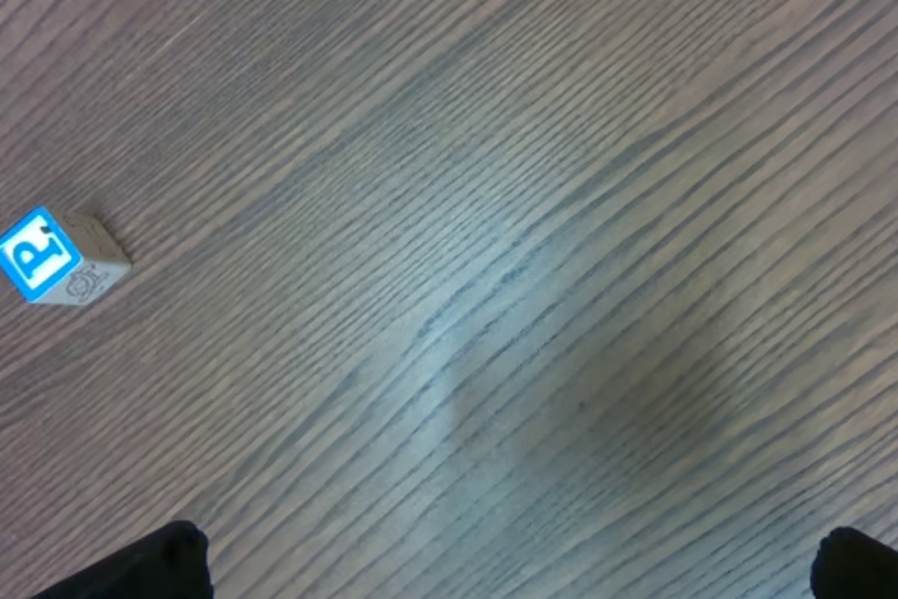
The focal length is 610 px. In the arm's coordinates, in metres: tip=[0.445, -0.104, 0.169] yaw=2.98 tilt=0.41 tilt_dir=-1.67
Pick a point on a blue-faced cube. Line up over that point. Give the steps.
Blue-faced cube: pixel (58, 255)
Going straight down, the gripper lands at: (538, 406)
Offset right in the image ~ -0.199 m
Offset up in the image ~ 0.063 m
Image right, in the arm's axes = (cos(yaw), sin(yaw)) = (cos(2.98), sin(2.98)) = (-0.987, 0.161)
Image up, in the arm's axes = (-sin(yaw), cos(yaw)) = (-0.161, -0.987)
Move = offset right * image right + offset up * image up = -0.199 * (-0.987, 0.161) + 0.063 * (-0.161, -0.987) = (0.186, -0.094) m
Goal = tip + move = (0.445, -0.104) + (0.186, -0.094) = (0.631, -0.198) m
Length of the move = sqrt(0.186**2 + (-0.094)**2) = 0.208 m
Lined up before moving (within 0.02 m)? 0.208 >= 0.02, so no
